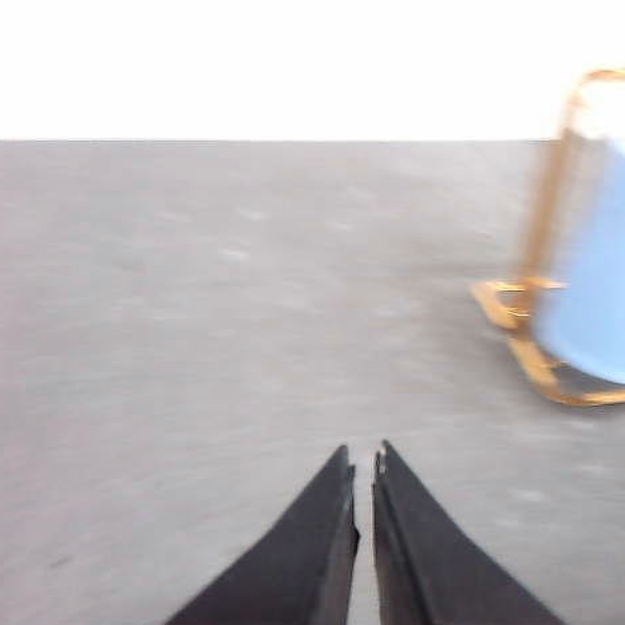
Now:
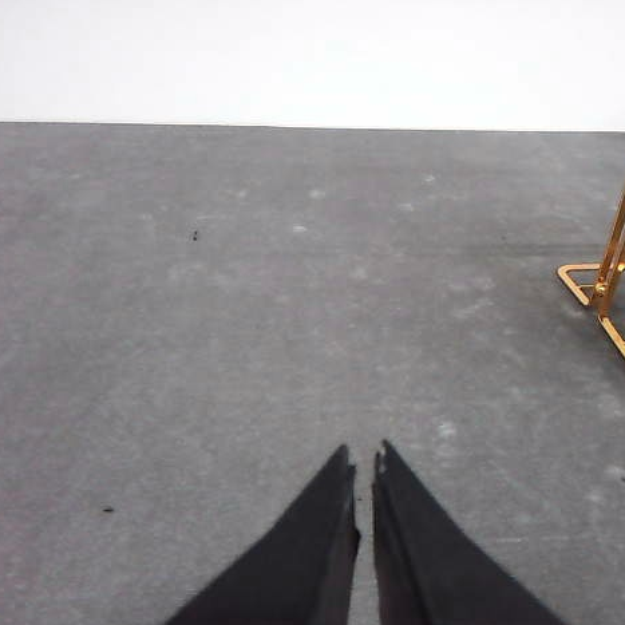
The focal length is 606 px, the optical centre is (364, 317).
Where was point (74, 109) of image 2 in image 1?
[0, 125]
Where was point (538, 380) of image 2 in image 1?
[462, 406]
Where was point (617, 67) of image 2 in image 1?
[537, 80]
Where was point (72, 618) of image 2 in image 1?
out of view
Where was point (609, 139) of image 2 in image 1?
[533, 148]
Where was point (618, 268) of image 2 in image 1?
[532, 296]
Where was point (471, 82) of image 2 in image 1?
[401, 95]
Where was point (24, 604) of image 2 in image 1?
out of view
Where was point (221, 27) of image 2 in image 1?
[150, 43]
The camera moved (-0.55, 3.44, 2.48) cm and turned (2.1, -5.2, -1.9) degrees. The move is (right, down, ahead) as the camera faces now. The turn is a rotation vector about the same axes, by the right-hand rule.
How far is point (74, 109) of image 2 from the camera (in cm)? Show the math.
Same point in image 1: (0, 125)
Lens distortion: small
Without the rotation = (0, 125) rotated by (-2.1, 5.2, 1.9) degrees = (80, 147)
Shift in y = 147 - 109 = 38 px
Pixels from centre = 147 - 317 = -170 px
Depth = (focal length * move down - pixels from centre * move ahead) / shift = (606 * 3.44 - (-170) * 2.48) / 38 = (2084.64 - (-421.6)) / 38 = 2506.24 / 38 = 66.0 cm
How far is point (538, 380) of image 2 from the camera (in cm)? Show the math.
Same point in image 1: (462, 406)
Lens distortion: small
Without the rotation = (462, 406) rotated by (-2.1, 5.2, 1.9) degrees = (517, 435)
Shift in y = 435 - 380 = 55 px
Pixels from centre = 435 - 317 = 118 px
Depth = (focal length * move down - pixels from centre * move ahead) / shift = (606 * 3.44 - 118 * 2.48) / 55 = (2084.64 - 292.64) / 55 = 1792 / 55 = 32.6 cm
